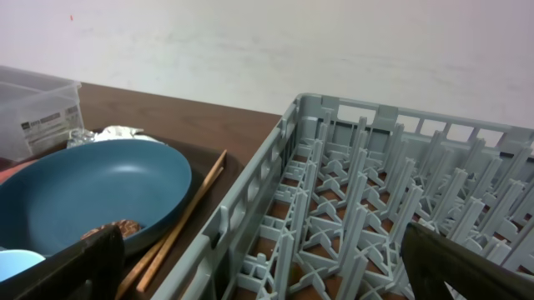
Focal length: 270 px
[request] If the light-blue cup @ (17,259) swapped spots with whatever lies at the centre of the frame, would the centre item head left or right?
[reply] Left
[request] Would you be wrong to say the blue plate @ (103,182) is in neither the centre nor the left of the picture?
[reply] Yes
